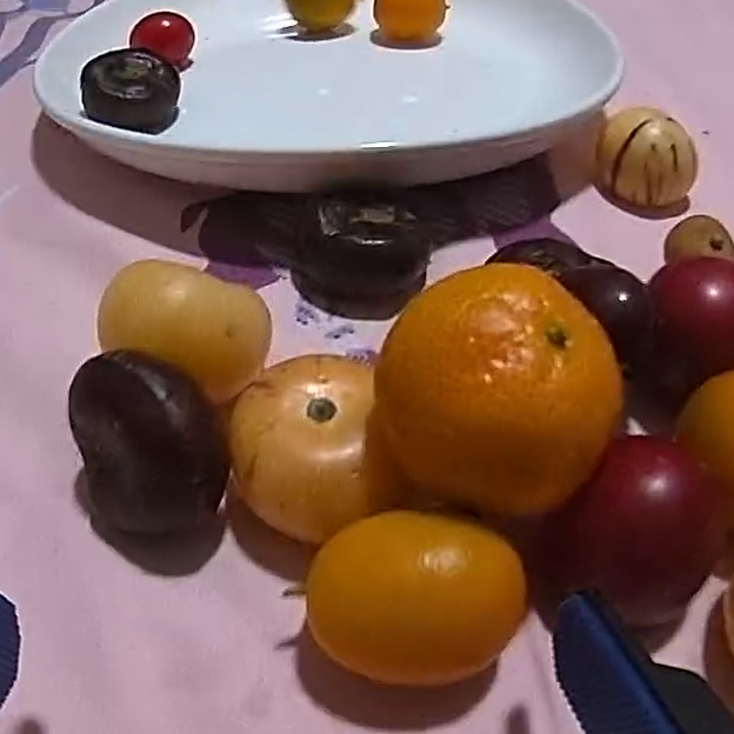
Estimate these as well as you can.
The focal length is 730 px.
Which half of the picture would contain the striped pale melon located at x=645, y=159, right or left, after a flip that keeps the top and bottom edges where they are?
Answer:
left
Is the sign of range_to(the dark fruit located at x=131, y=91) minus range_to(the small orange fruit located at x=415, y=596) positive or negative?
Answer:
positive
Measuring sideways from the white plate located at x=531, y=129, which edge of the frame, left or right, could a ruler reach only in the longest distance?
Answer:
left
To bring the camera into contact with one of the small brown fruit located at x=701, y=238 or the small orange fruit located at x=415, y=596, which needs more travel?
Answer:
the small brown fruit
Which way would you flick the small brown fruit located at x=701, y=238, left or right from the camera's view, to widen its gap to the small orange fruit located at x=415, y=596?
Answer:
right
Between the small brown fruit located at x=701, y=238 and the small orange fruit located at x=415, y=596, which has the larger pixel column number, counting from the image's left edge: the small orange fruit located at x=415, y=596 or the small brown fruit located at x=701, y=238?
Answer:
the small brown fruit
